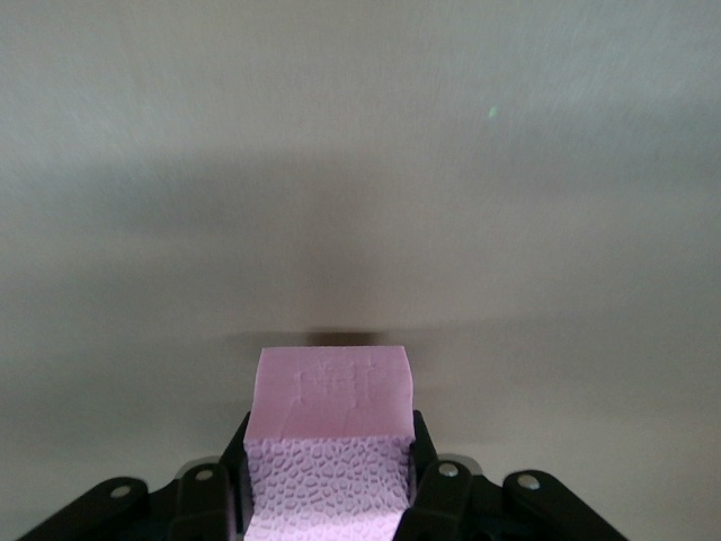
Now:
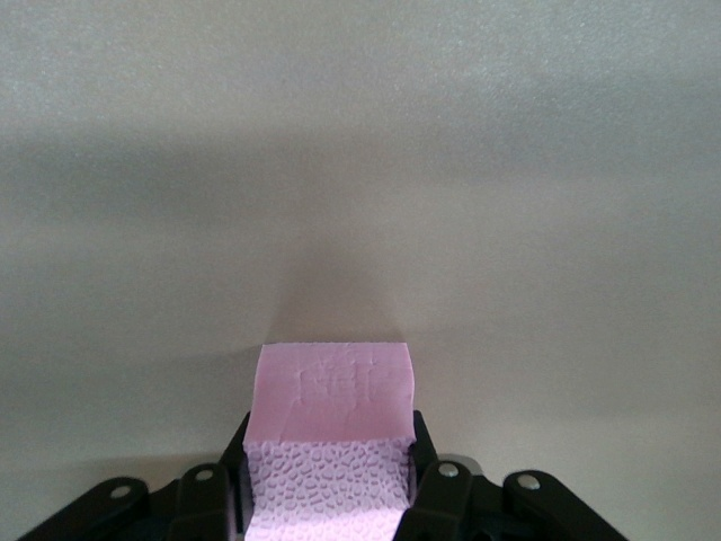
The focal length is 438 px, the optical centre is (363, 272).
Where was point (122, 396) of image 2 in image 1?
[165, 454]
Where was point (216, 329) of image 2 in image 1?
[241, 407]
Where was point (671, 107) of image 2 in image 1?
[602, 251]
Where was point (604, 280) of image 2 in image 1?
[556, 379]
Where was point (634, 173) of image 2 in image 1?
[576, 298]
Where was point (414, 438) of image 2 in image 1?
on the gripper
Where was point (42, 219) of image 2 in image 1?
[115, 321]
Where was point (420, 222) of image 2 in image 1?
[403, 332]
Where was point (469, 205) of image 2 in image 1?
[441, 320]
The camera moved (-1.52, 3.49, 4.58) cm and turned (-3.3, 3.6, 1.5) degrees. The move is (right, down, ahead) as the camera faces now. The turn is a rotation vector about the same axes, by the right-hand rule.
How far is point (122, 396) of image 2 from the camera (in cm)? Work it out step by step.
Match in image 1: (165, 454)
Lens distortion: small
Without the rotation = (165, 454) rotated by (3.3, -3.6, -1.5) degrees = (140, 436)
Disparity in y = 436 − 396 = 40 px
Pixels from centre = 436 − 272 = 164 px
Depth = (focal length × move down − pixels from centre × move ahead) / disparity = (438 × 3.49 − 164 × 4.58) / 40 = (1528.62 − 751.12) / 40 = 777.5 / 40 = 19.4 cm
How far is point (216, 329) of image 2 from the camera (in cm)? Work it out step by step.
Match in image 1: (241, 407)
Lens distortion: small
Without the rotation = (241, 407) rotated by (3.3, -3.6, -1.5) degrees = (216, 386)
Disparity in y = 386 − 329 = 57 px
Pixels from centre = 386 − 272 = 114 px
Depth = (focal length × move down − pixels from centre × move ahead) / disparity = (438 × 3.49 − 114 × 4.58) / 57 = (1528.62 − 522.12) / 57 = 1006.5 / 57 = 17.7 cm
